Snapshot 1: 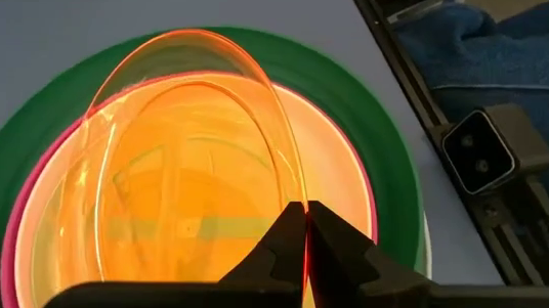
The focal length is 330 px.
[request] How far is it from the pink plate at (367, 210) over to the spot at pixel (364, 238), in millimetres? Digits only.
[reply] 108
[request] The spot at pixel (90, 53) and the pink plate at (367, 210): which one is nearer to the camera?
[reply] pink plate at (367, 210)
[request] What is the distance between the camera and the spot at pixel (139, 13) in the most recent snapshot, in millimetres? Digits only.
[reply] 317
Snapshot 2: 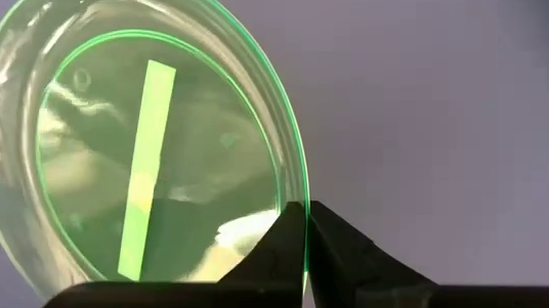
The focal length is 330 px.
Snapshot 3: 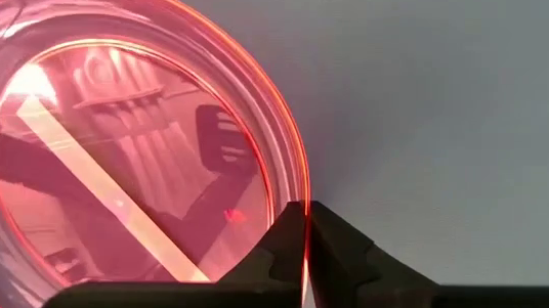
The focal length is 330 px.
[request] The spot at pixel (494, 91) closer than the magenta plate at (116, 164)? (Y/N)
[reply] Y
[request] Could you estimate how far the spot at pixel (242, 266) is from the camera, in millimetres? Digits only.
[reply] 63
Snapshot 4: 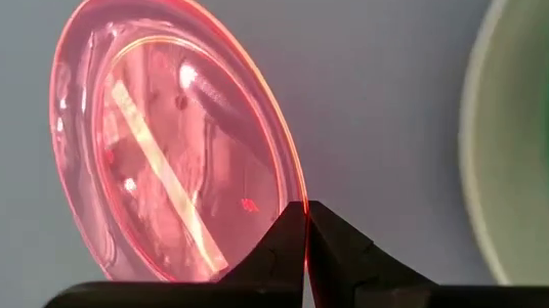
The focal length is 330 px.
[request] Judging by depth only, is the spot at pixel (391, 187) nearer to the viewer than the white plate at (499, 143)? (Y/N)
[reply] N
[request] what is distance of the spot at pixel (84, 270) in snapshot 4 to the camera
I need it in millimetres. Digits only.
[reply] 226
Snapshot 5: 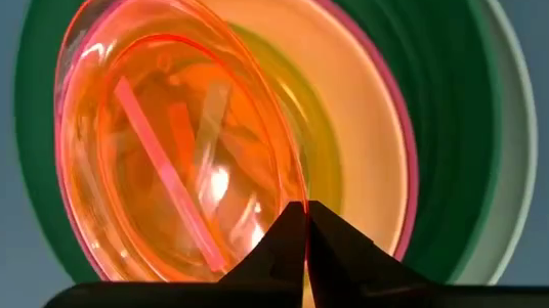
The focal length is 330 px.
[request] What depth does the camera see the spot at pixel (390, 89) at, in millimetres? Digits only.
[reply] 135
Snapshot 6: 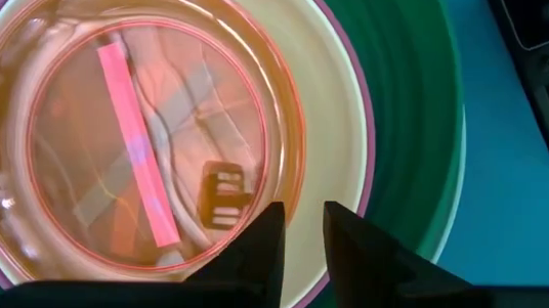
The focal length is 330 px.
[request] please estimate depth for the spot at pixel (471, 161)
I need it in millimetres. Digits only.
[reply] 176
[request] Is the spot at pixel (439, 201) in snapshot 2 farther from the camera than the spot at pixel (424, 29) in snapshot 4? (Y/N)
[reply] N
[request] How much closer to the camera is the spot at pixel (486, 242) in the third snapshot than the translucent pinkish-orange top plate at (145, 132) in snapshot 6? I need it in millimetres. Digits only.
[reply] 42
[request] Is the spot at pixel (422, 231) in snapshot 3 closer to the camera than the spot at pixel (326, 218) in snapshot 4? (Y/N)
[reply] N
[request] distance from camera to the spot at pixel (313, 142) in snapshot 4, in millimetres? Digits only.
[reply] 177
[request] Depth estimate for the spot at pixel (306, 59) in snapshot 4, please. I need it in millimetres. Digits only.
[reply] 174
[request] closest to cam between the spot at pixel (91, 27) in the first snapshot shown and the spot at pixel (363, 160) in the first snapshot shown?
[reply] spot at pixel (363, 160) in the first snapshot shown
